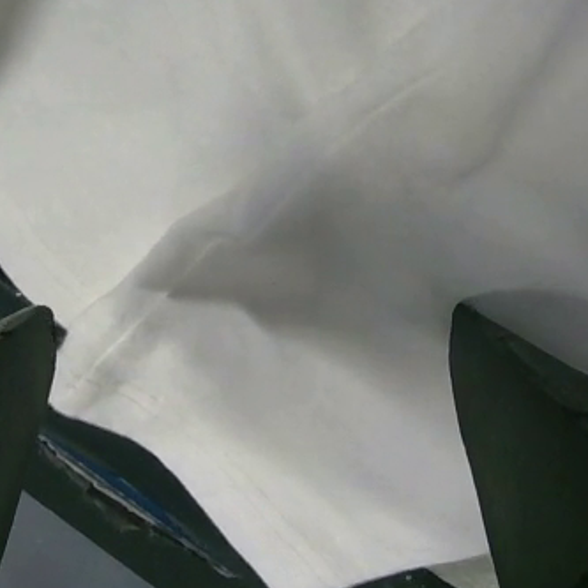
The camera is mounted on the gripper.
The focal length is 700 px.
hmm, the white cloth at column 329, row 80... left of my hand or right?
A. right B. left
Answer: A. right
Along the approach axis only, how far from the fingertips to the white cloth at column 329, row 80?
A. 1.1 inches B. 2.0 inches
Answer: A. 1.1 inches
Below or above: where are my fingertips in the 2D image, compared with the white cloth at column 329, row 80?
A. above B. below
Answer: B. below
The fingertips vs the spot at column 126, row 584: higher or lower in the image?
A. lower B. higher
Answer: B. higher
